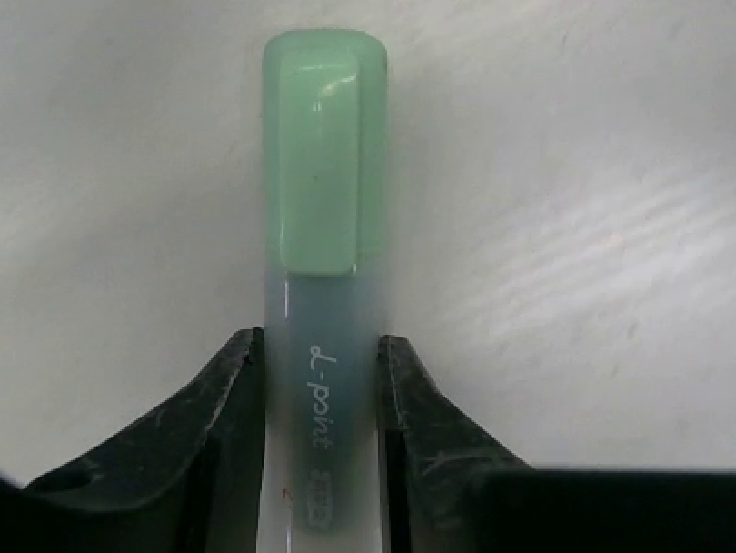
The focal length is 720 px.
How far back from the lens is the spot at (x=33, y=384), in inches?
Roughly 6.4 inches.
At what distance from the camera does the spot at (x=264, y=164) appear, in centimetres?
Roughly 13.8 centimetres.
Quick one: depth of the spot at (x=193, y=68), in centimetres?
Roughly 14.5 centimetres.
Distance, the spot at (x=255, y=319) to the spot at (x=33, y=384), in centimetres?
Roughly 5.5 centimetres.
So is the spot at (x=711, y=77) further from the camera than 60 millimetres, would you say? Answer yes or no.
Yes.
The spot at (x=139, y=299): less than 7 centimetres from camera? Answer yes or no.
No.
